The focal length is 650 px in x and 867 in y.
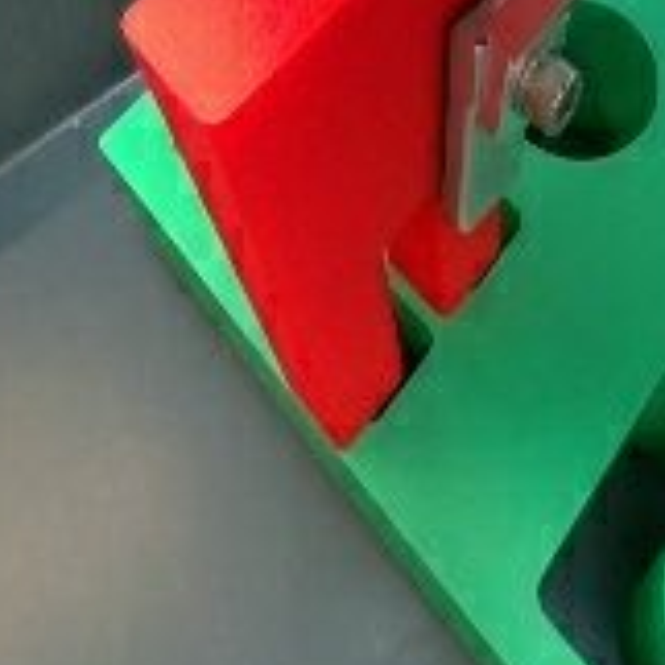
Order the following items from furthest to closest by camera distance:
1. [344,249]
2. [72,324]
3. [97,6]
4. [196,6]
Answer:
1. [97,6]
2. [72,324]
3. [344,249]
4. [196,6]

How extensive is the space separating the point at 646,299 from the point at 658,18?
0.082m

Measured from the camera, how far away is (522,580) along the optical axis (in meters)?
0.153

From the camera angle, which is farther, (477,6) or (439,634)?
(439,634)

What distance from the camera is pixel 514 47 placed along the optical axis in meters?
0.111

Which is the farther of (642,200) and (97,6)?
(97,6)

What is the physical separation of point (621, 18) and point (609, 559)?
133 mm

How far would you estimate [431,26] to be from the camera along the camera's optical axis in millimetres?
110

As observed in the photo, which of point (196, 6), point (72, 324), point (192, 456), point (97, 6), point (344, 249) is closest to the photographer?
point (196, 6)

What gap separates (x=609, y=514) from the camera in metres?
0.200

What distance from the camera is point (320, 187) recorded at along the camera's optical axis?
0.374 ft

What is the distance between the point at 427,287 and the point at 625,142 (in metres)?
0.106

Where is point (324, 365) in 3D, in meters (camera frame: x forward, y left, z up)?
(0.148, 0.002, -0.005)

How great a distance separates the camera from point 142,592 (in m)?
0.220

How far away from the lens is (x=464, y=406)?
0.555ft

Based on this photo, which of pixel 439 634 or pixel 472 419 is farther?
pixel 439 634

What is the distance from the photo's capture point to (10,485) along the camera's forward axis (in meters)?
0.240

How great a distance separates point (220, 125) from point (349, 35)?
23 mm

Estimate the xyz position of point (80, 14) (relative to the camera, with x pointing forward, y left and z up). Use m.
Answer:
(0.277, 0.107, 0.102)

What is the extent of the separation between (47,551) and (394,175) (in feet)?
0.552

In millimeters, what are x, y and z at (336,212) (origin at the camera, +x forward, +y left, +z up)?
(121, -1, 17)

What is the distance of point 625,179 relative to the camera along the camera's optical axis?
0.183m

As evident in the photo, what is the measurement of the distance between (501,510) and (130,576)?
0.417ft
